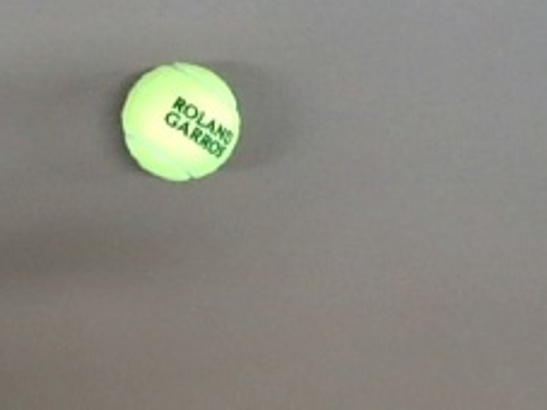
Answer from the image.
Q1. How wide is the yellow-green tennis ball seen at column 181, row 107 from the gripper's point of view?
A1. 6.7 cm

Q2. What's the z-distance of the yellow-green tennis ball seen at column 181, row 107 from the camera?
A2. 52.6 cm

